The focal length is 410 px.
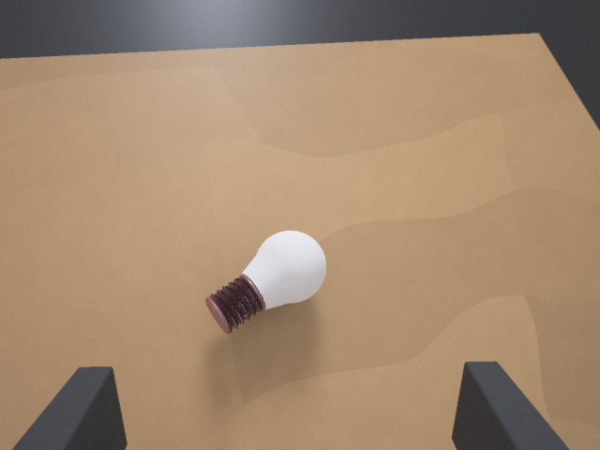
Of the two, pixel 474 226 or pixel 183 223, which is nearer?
pixel 183 223

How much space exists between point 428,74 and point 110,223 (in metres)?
0.203

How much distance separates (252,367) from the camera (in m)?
0.166

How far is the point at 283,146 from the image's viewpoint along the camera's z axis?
0.211 metres

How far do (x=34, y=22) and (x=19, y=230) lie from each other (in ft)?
0.367

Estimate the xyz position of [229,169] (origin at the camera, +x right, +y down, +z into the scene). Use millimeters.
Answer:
(-34, -27, 198)

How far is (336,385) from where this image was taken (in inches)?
6.73

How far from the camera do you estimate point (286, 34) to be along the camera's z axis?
24.3cm

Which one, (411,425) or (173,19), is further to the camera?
(173,19)

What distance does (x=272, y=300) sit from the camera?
0.158 metres

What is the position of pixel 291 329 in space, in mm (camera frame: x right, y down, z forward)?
(-4, 44, 176)

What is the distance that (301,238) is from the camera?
0.535 feet

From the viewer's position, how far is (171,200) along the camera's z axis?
0.185 m

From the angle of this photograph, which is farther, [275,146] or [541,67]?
[541,67]

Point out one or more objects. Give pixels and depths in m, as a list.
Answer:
- bulb (271, 279): 0.156 m

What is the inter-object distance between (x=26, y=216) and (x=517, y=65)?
0.303 metres

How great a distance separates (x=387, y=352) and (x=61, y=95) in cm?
19.0

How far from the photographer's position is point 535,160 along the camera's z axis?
0.822 ft
